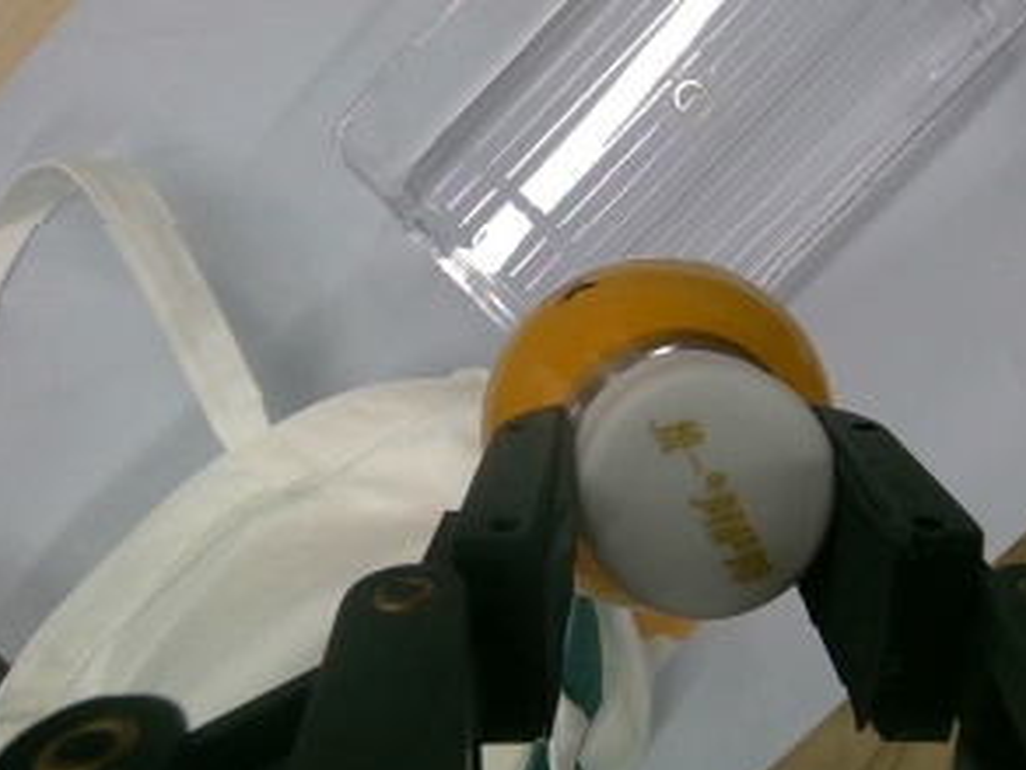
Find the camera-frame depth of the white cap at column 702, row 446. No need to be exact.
I'd estimate 0.09 meters.
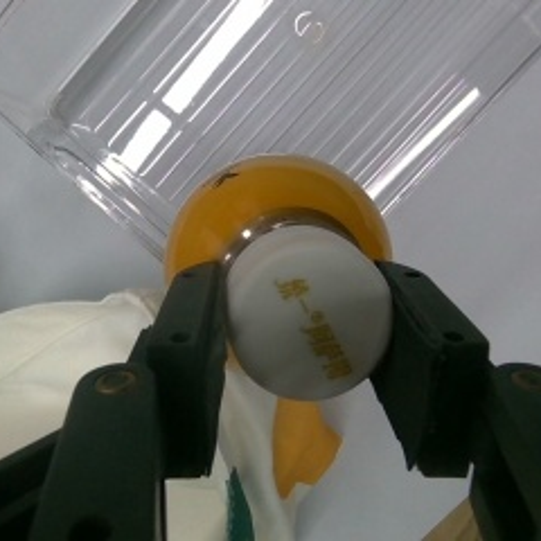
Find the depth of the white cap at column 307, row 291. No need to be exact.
I'd estimate 0.09 meters.
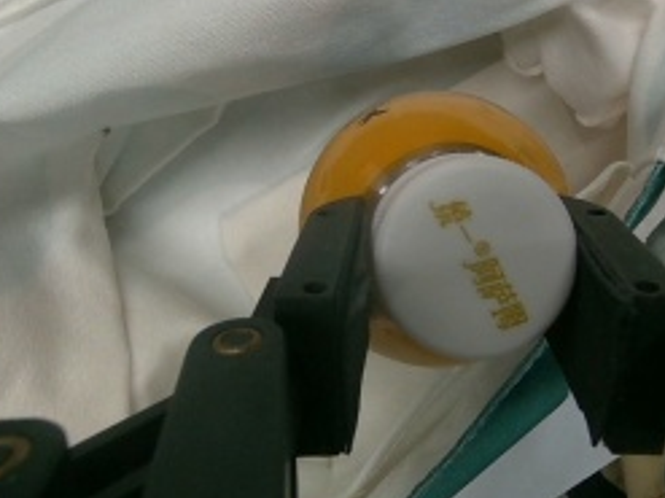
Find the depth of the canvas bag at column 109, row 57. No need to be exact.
I'd estimate 0.15 meters.
